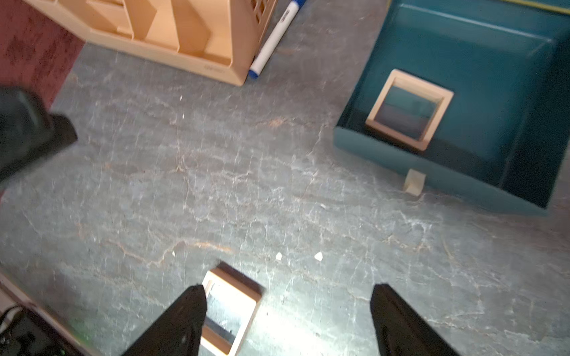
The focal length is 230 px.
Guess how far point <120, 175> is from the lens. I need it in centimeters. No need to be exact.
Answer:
34 cm.
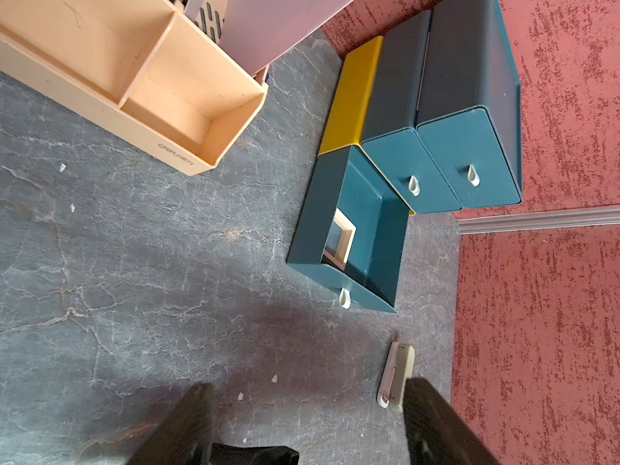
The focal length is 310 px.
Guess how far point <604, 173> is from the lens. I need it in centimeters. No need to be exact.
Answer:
66 cm.
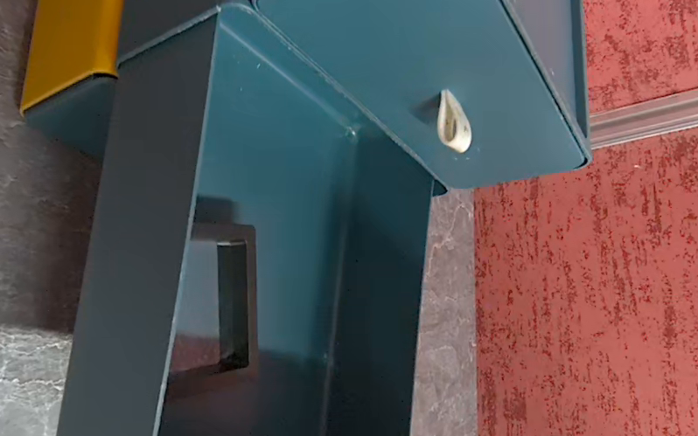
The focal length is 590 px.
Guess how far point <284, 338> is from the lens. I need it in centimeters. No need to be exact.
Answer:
33 cm.
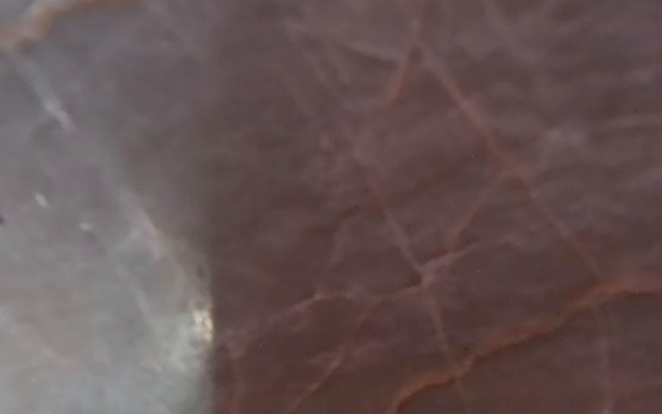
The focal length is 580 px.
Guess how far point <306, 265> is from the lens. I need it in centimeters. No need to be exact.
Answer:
7 cm.
